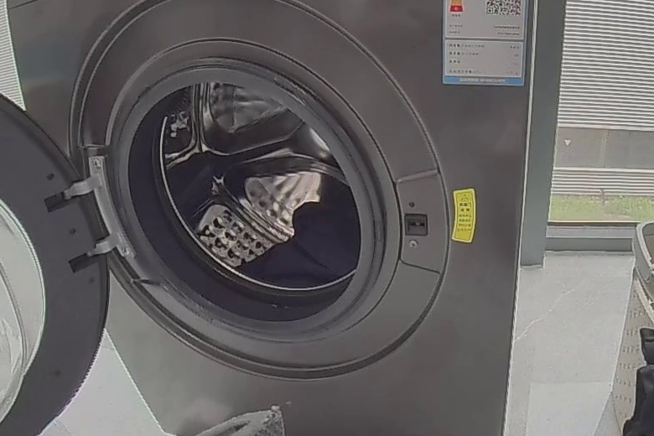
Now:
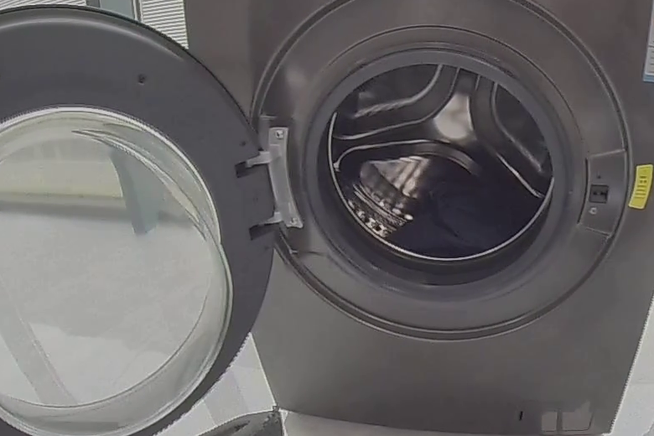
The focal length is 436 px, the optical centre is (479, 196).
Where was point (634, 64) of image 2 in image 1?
[430, 64]
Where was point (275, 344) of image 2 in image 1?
[143, 370]
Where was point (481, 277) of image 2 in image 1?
[312, 313]
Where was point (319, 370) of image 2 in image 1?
[191, 398]
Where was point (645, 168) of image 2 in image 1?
[464, 194]
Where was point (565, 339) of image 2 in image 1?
[416, 384]
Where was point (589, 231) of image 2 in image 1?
[414, 266]
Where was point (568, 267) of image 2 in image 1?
[399, 307]
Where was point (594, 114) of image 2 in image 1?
[393, 129]
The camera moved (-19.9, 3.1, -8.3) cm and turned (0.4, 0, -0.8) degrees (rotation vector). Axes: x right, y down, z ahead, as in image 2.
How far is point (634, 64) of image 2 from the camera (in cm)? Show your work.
Match in image 1: (430, 64)
Lens distortion: too large to triangulate
Estimated depth ≈ 42.7 cm
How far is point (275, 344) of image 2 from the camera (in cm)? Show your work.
Match in image 1: (143, 370)
Lens distortion: too large to triangulate
Estimated depth ≈ 61.4 cm
